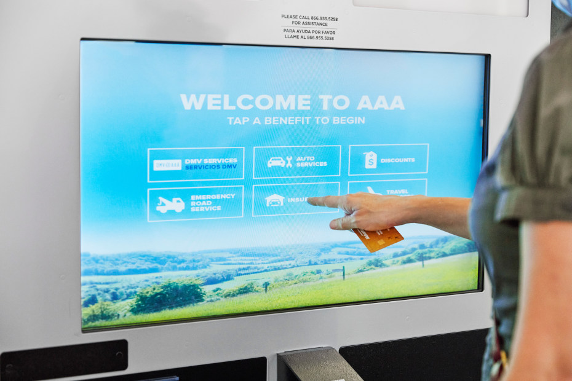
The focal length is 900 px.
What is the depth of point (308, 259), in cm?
143.9
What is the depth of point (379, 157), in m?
1.46
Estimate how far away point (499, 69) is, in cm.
151.0
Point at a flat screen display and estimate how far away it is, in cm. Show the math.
Position in the image: (258, 169)
Opposite edges: (83, 200), (483, 147)
Span in the image = √((483 - 83)² + (200 - 147)²) = 403 px
Physical span ≈ 63.0 cm
Depth = focal length × physical span / span in the image = 900 × 63.0 / 403 = 140.7 cm
